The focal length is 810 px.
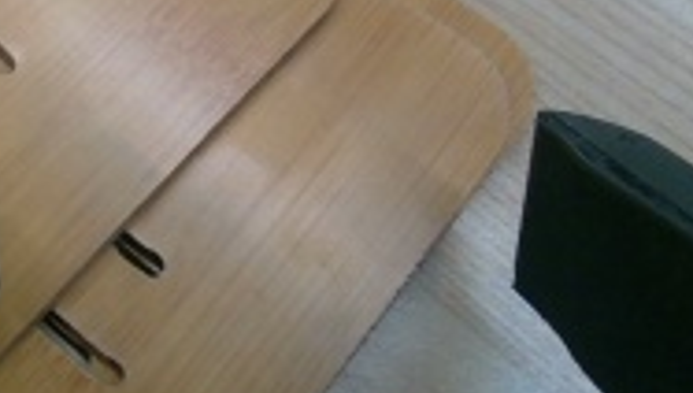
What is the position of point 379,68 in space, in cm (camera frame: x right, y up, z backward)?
(0.5, 2.0, -12.7)

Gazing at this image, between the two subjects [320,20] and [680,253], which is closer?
[680,253]

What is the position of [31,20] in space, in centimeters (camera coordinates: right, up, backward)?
(-5.0, 2.8, -12.0)

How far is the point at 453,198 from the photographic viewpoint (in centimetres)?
12.2

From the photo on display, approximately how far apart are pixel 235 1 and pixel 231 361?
0.06 m

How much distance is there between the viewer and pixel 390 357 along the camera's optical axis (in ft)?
0.40

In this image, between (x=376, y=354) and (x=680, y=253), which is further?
(x=376, y=354)

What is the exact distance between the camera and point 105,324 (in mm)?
109

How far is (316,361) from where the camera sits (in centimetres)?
11.3

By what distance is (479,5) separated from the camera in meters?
0.14

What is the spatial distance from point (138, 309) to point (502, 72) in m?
0.07

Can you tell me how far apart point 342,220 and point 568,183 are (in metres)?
0.04

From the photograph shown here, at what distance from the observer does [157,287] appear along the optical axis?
112mm

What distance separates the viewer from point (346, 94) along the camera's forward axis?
0.12 m

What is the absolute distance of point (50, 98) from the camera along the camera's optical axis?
0.12 m

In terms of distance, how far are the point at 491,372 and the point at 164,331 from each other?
0.156 feet

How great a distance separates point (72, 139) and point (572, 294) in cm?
7.1

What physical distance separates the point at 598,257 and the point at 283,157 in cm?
5.1

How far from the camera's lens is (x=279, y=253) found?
116 mm

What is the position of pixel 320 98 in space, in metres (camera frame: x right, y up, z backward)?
(-0.004, 0.015, -0.124)
